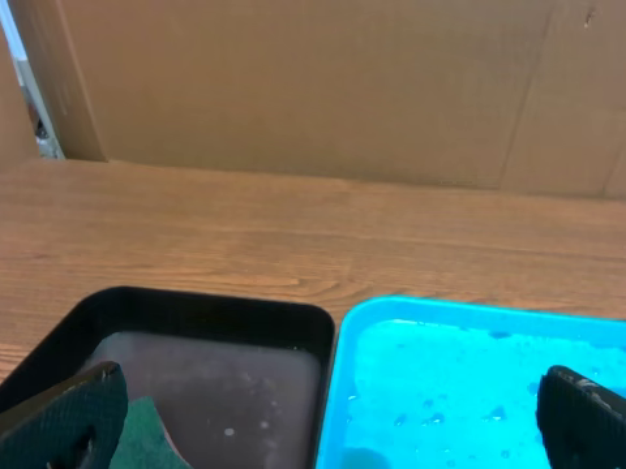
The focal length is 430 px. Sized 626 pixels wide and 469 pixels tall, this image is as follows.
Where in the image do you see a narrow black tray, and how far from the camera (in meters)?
(214, 378), 0.301 meters

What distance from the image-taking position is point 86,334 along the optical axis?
12.42 inches

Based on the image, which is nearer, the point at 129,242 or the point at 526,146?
the point at 129,242

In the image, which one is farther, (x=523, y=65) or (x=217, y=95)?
(x=217, y=95)

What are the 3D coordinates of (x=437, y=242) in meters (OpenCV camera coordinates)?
(0.140, 0.010, 0.470)

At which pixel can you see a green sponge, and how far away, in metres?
[144, 437], 0.230 metres

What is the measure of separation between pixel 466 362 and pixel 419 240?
0.186 metres

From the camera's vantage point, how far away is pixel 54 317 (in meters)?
0.364

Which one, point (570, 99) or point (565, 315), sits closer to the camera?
point (565, 315)

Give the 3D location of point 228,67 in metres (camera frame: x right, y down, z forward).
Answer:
(-0.117, -0.234, 0.598)

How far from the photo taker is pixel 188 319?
0.330 meters

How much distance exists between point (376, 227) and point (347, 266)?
9.2 cm

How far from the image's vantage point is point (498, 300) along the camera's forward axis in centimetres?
38.2

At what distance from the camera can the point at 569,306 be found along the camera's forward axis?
14.76 inches

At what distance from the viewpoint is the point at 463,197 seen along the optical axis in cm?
57.9

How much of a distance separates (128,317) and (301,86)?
389 millimetres

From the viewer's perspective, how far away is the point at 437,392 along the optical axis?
0.950ft

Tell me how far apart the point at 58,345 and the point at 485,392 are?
0.292m

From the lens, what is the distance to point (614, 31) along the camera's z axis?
46.9 cm
